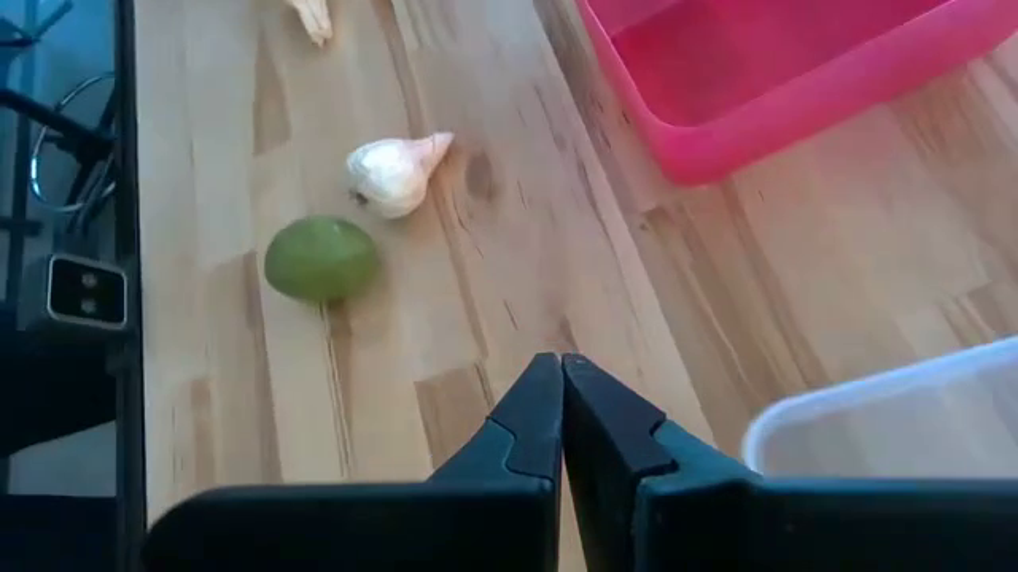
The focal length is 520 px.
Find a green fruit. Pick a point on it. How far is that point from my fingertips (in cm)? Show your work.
Where the fingertips would meet: at (569, 375), depth ≈ 10.9 cm
Green fruit: at (320, 259), depth ≈ 26.4 cm
Forward = object depth - fingertip depth = 26.4 - 10.9 = 15.5 cm
Right of the fingertips ≈ -11.3 cm
Down from the fingertips ≈ -3.3 cm
Distance = sqrt(forward^2 + right^2 + down^2) = sqrt(15.5^2 + (-11.3)^2 + (-3.3)^2) = 19.5 cm
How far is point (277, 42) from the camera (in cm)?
37.8
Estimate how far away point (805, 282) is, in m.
0.23
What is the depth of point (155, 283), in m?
0.35
